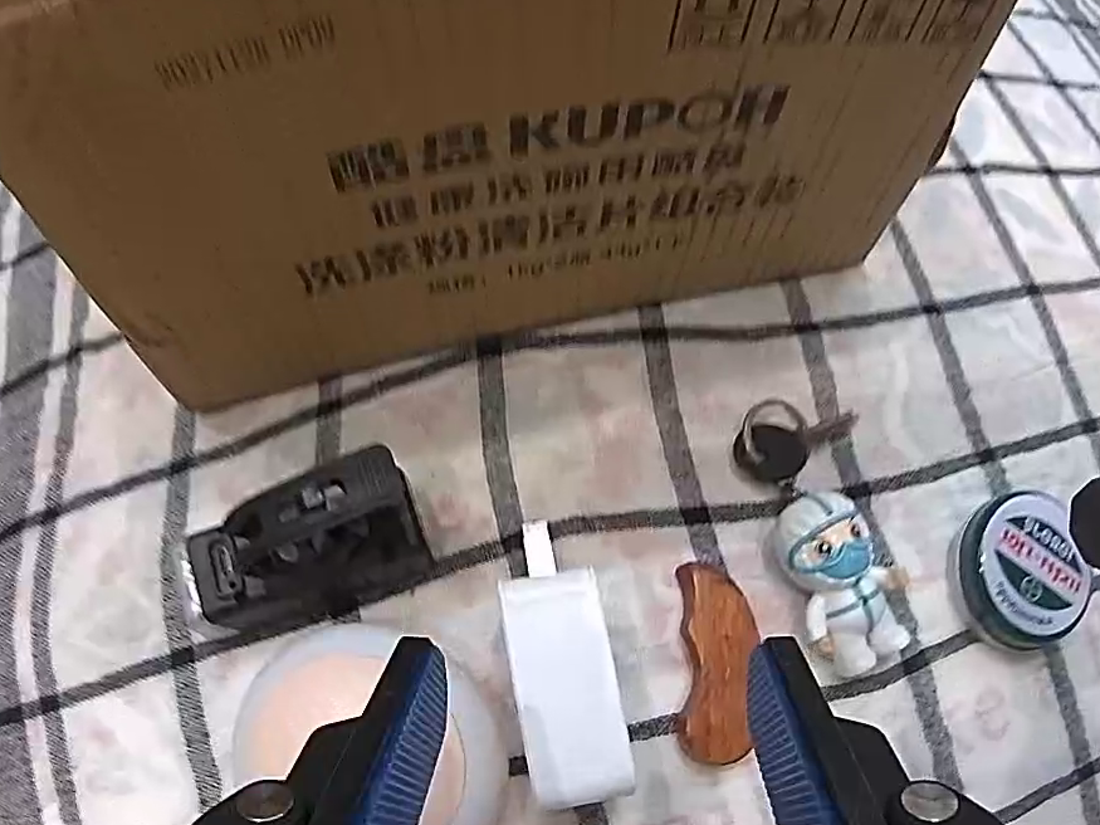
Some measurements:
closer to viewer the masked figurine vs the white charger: The white charger.
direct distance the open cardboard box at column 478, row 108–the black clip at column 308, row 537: 11.1 centimeters.
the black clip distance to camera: 18.5 centimeters.
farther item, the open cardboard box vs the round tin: The round tin.
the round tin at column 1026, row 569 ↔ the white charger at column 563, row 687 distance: 14.6 centimeters.
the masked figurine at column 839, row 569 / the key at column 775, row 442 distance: 4.8 centimeters.
